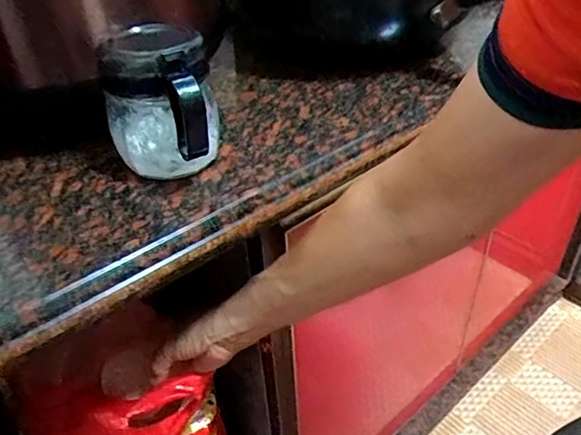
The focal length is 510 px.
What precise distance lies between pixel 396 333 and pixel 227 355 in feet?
2.080

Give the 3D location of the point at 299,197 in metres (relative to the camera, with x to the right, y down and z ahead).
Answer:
(0.007, -0.015, 0.395)

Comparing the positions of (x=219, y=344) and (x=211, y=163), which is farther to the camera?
(x=219, y=344)

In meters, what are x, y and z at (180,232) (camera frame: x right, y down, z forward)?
(-0.075, 0.010, 0.344)

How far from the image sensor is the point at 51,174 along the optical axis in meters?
0.411

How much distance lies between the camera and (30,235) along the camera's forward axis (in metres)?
0.350

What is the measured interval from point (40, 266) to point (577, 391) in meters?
1.147

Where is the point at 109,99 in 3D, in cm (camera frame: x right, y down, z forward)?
(-13.0, -8.4, 36.5)

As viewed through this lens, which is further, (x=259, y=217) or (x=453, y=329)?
(x=453, y=329)

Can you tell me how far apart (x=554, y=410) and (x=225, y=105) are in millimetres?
983

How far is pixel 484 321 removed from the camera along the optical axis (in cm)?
113.5

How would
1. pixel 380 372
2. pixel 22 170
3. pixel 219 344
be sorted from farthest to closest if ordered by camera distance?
pixel 380 372, pixel 219 344, pixel 22 170

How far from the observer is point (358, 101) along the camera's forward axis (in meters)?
0.502

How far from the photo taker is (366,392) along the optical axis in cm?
102.8

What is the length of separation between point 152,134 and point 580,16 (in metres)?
0.273

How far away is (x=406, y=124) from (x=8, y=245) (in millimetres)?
337

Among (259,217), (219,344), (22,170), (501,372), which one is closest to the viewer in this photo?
(259,217)

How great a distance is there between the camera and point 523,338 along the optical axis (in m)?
1.222

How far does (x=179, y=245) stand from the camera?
13.44 inches

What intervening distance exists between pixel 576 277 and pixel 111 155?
120.1 centimetres

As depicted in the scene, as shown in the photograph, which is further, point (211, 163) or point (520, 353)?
point (520, 353)

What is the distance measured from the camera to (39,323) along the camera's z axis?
0.292m

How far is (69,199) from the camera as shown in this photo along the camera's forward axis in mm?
385
